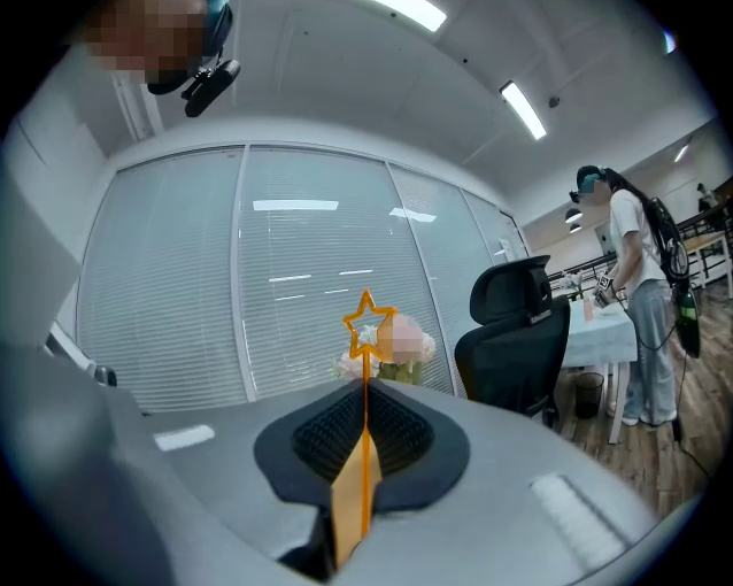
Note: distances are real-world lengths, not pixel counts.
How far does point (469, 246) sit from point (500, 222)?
1443 mm

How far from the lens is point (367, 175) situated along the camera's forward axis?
1175 mm

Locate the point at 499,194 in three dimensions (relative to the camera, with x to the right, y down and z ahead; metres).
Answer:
(2.551, -1.895, 2.596)

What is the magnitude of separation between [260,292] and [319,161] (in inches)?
39.18

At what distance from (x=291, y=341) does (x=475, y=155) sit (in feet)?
10.640

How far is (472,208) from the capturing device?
180.5 centimetres

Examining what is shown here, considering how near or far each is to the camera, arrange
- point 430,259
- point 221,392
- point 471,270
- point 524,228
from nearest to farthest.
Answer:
point 221,392
point 430,259
point 471,270
point 524,228

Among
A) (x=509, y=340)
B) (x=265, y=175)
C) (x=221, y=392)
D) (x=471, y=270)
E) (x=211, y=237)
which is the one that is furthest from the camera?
(x=471, y=270)

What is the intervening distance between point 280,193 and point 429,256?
1.039m

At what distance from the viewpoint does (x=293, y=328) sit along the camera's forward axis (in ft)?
2.410

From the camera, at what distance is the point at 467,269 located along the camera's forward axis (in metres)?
1.363

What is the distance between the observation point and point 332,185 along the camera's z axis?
101.8cm

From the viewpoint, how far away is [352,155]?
46.16 inches

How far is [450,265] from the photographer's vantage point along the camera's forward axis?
1268mm

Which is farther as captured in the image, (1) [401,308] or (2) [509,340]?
(1) [401,308]

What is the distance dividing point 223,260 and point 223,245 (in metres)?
0.080

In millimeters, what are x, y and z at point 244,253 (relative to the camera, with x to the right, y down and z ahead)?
(-580, -188, 716)

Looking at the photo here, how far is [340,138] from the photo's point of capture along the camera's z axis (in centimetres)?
121.9

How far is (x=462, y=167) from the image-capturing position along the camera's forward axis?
2.123 metres

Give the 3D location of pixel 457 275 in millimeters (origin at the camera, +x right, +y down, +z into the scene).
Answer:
(722, -141, 1278)

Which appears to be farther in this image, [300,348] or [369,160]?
[369,160]

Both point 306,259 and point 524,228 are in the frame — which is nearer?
point 306,259

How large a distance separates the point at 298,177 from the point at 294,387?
1.174m
